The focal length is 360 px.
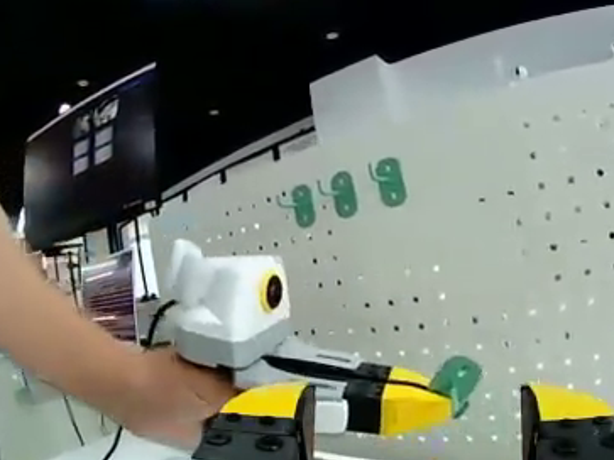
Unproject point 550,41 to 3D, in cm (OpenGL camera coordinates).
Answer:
(178.8, 150.6, -201.6)

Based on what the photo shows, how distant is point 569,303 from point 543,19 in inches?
117.59

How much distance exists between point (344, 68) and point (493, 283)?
3.16m

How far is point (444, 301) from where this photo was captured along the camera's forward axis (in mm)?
296

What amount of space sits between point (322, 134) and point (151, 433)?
10.230 feet

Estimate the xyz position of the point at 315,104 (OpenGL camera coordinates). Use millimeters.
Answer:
(40, 1163, -3205)

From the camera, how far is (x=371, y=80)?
2850 millimetres

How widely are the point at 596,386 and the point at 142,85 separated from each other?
984 mm

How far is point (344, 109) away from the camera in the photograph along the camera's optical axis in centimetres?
300.7

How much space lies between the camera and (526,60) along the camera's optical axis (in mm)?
2154

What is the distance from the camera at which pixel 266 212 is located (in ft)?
1.37

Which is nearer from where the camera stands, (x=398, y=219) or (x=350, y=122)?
(x=398, y=219)

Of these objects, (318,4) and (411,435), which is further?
(318,4)

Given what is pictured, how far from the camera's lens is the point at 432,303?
0.993ft

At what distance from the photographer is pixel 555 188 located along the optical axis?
0.23 meters

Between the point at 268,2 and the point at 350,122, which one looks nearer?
the point at 268,2

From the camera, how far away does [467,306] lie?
28.3cm

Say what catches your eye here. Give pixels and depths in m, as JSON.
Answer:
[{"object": "pegboard", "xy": [526, 262], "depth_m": 0.249}, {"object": "green hook", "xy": [455, 383], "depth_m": 0.182}]
